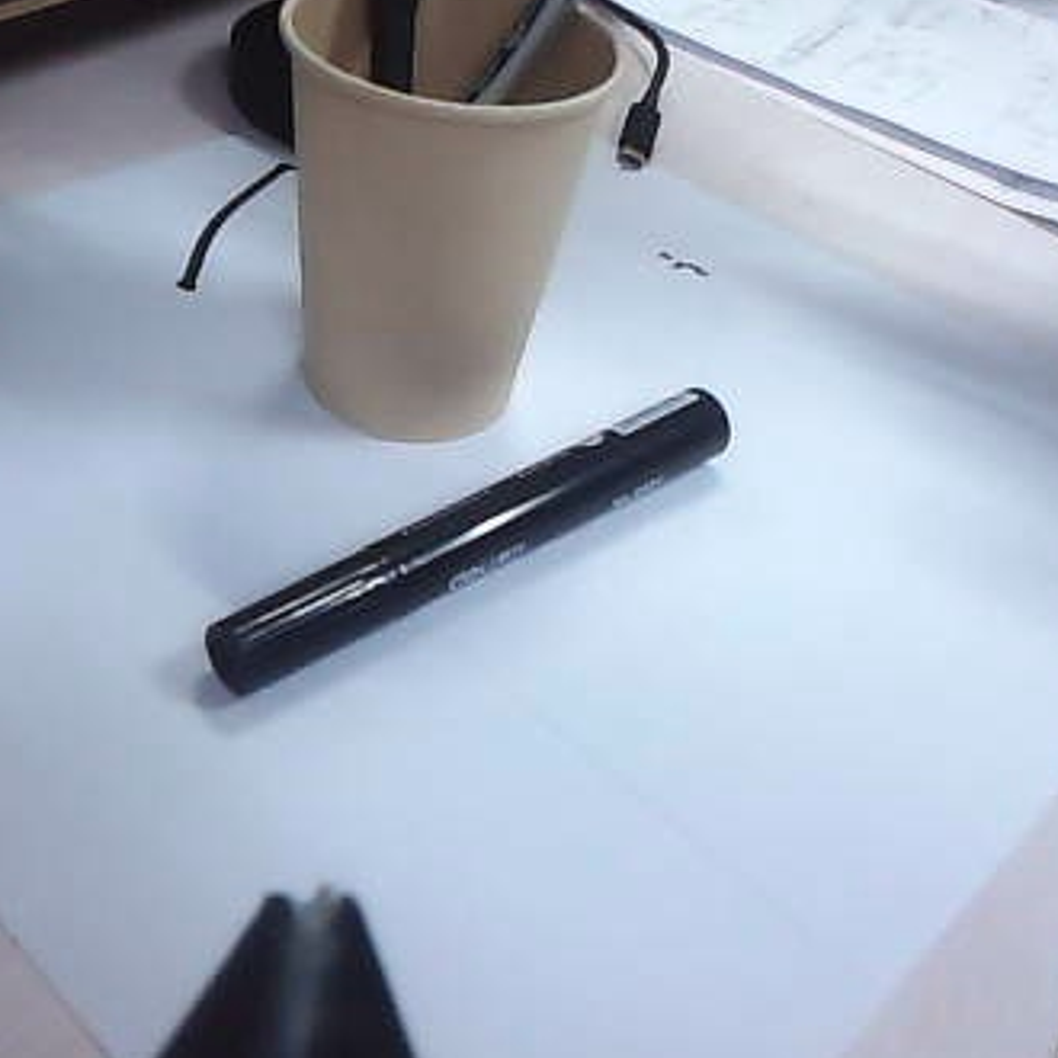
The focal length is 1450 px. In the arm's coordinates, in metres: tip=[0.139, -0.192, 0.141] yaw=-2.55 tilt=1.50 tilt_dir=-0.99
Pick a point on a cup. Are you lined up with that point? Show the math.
Cup: pixel (437, 197)
Spot straight below the gripper: below the picture
Error right in the picture ≈ 0.009 m
Error up in the picture ≈ 0.206 m
Picture right, in the arm's axes = (cos(yaw), sin(yaw)) = (cos(-2.55), sin(-2.55)) = (-0.830, -0.558)
Picture up, in the arm's axes = (-sin(yaw), cos(yaw)) = (0.558, -0.830)
Move = error right · picture right + error up · picture up = 0.009 · (-0.830, -0.558) + 0.206 · (0.558, -0.830) = (0.107, -0.176) m
Goal = tip + move = (0.139, -0.192) + (0.107, -0.176) = (0.246, -0.368) m
Length of the move = √(0.107² + (-0.176)²) = 0.206 m
Lined up (within 0.02 m)? 0.206 ≥ 0.02, so no
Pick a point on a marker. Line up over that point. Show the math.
Marker: pixel (428, 559)
Spot straight below the gripper: below the picture
Error right in the picture ≈ 0.013 m
Error up in the picture ≈ 0.168 m
Picture right, in the arm's axes = (cos(yaw), sin(yaw)) = (cos(-2.55), sin(-2.55)) = (-0.830, -0.558)
Picture up, in the arm's axes = (-sin(yaw), cos(yaw)) = (0.558, -0.830)
Move = error right · picture right + error up · picture up = 0.013 · (-0.830, -0.558) + 0.168 · (0.558, -0.830) = (0.083, -0.147) m
Goal = tip + move = (0.139, -0.192) + (0.083, -0.147) = (0.222, -0.339) m
Length of the move = √(0.083² + (-0.147)²) = 0.169 m
Lined up before moving (within 0.02 m)? 0.169 ≥ 0.02, so no
